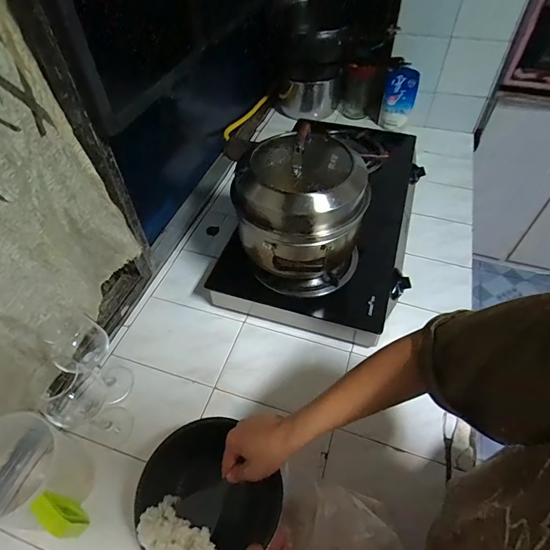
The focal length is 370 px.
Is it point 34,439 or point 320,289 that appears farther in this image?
point 320,289

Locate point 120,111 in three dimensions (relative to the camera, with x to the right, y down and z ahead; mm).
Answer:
(-370, -390, 887)

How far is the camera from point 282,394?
674 mm

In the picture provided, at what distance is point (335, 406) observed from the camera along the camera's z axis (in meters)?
0.437

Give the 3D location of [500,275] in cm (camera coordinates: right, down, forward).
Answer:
(108.2, 0.1, 178.1)

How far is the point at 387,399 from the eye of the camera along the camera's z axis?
427 millimetres

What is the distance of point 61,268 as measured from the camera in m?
0.570

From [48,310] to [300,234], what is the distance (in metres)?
0.410

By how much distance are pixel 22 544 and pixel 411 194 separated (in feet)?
3.440

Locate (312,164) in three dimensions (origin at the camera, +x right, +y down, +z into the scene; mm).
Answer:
(62, -183, 613)

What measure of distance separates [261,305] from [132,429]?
315 millimetres

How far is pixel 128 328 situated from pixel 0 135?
427 mm

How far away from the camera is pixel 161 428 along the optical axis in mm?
646

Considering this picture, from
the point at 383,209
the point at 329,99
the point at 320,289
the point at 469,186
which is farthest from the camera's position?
the point at 329,99

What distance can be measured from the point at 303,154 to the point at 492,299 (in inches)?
57.97

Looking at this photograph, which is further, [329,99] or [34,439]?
[329,99]

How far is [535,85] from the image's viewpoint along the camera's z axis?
126.9cm

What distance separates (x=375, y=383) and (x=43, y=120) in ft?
1.736

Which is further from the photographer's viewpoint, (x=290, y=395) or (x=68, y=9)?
(x=290, y=395)

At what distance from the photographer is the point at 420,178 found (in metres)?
1.019

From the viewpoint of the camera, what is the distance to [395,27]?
0.967 meters

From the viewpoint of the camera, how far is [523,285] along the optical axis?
173.1 cm

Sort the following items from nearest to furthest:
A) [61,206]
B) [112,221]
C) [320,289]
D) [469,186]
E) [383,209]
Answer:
[61,206]
[112,221]
[320,289]
[383,209]
[469,186]
